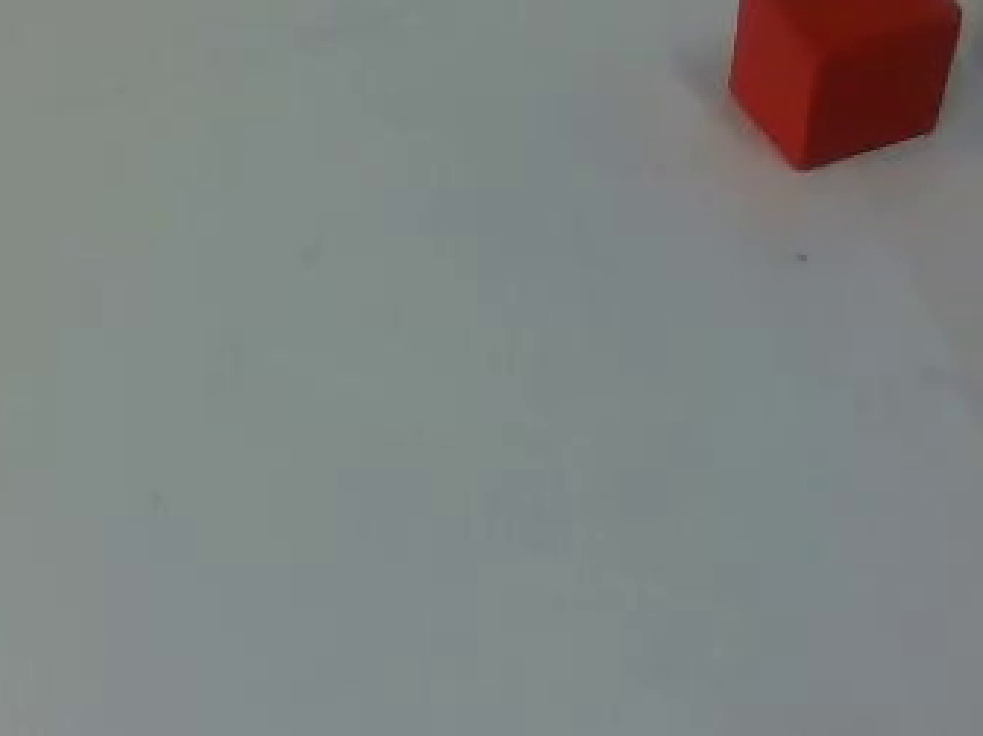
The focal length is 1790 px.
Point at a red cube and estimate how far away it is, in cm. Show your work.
Position in the image: (849, 33)
Edges: (733, 83), (960, 14)
Span in the image = √((960 - 733)² + (83 - 14)²) = 237 px
Actual span ≈ 7.2 cm
Depth = focal length · actual span / span in the image = 1790 · 7.2 / 237 = 54.4 cm
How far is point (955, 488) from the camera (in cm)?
49.0
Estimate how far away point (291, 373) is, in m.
0.537
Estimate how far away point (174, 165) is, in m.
0.604
